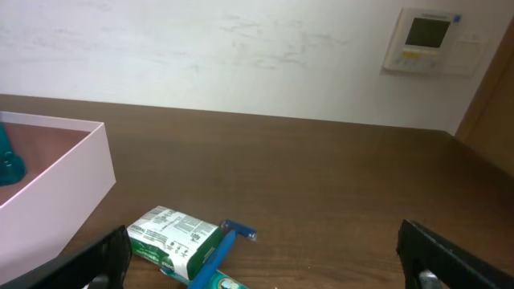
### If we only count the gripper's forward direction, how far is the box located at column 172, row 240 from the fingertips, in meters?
Close to 0.114 meters.

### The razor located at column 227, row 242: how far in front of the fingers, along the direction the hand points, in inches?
About 5.1 inches, forward only.

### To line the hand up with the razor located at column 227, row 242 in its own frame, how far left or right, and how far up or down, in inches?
Shift 1.1 inches to the left and 5.2 inches down.

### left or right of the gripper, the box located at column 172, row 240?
Left, judging by the image.

